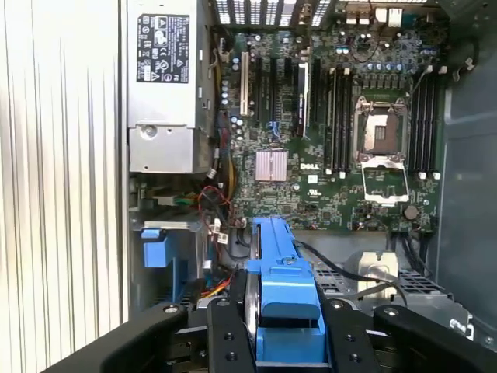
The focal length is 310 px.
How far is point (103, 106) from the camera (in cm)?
29.7
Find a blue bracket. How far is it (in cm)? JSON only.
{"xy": [289, 291], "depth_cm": 9.6}
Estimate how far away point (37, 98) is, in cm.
30.1
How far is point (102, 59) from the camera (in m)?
0.292
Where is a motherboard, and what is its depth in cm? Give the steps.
Position in the image: (334, 120)
Edge pixels: (329, 228), (335, 23)
Size in pixels = sqrt((335 - 329)**2 + (228 - 23)**2) = 205 px
Physical size ~ 29.6 cm
Depth = focal length * physical size / size in pixels = 310 * 29.6 / 205 = 44.8 cm
